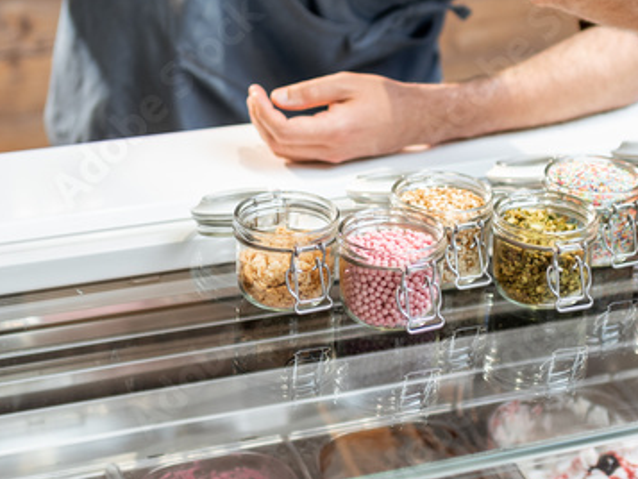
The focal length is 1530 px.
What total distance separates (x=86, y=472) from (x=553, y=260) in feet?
1.23

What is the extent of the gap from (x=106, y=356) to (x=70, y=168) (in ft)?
1.02

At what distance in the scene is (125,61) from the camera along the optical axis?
1.94 m

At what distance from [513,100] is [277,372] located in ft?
1.67

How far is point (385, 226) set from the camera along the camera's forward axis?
3.83ft

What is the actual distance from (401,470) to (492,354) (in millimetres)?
168

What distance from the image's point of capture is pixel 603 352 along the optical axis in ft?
3.59

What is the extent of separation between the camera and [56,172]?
1346mm

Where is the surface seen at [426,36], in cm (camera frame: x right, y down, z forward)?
(14, -26, 195)

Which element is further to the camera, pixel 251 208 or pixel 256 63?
pixel 256 63

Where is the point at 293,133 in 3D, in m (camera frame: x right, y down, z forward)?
(-0.02, -0.09, 1.35)

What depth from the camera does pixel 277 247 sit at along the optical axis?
1.11 metres

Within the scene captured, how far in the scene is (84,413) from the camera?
40.2 inches

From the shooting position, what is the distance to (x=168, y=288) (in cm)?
118

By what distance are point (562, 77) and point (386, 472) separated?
2.14ft

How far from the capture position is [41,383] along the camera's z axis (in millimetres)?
1054

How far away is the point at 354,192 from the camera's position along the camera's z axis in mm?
1267

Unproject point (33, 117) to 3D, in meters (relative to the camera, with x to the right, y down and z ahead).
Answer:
(-0.55, -0.24, 2.95)

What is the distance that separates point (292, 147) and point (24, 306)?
315 mm
